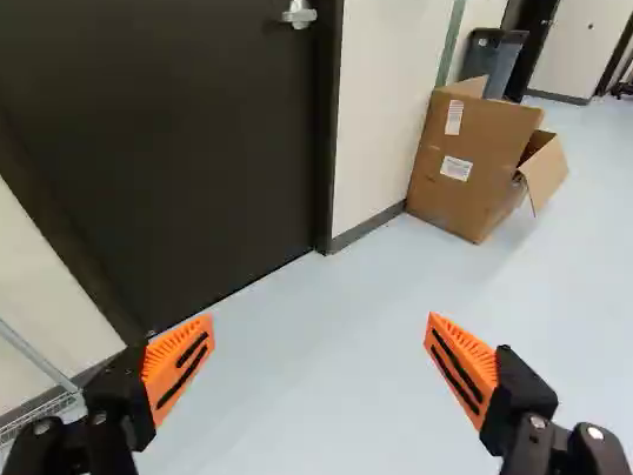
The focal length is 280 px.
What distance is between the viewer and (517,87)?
390.7 cm

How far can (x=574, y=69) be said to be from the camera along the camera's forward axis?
12.236 feet

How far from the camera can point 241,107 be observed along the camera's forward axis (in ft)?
3.004

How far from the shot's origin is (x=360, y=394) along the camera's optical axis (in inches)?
36.05

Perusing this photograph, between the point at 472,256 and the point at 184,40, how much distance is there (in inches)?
58.38

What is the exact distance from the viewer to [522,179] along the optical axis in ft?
4.466

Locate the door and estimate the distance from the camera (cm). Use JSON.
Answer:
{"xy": [151, 115], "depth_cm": 76.5}

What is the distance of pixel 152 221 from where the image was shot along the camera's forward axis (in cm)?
87.2

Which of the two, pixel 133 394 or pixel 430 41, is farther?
pixel 430 41

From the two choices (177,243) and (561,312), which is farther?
(561,312)

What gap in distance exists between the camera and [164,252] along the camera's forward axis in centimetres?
93.4

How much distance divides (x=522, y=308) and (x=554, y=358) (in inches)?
9.06

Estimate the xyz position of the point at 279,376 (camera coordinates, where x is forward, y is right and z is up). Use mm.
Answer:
(966, -133, -499)

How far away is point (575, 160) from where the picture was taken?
248.0cm

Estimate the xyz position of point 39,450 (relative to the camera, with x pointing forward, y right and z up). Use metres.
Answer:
(0.085, -0.093, -0.071)

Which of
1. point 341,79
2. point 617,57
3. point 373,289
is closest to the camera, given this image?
point 341,79

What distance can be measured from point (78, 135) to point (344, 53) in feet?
2.721

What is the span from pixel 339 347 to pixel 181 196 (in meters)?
0.776
